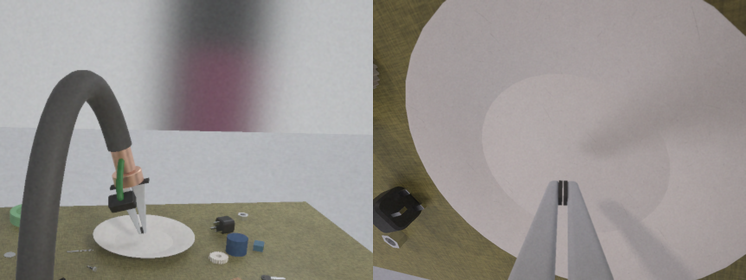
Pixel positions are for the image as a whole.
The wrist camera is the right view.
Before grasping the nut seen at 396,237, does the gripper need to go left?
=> Yes.
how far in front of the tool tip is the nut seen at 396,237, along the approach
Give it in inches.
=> The approach-axis offset between the TCP and the nut seen at 396,237 is 3.6 in.
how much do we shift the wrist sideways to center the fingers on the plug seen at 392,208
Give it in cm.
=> Relative to the jaws, the side-to-side position of the plug seen at 392,208 is 17.6 cm left.
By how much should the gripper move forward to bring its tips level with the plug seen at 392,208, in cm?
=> The remaining forward travel before the fingers are even with the plug seen at 392,208 is 5.6 cm.
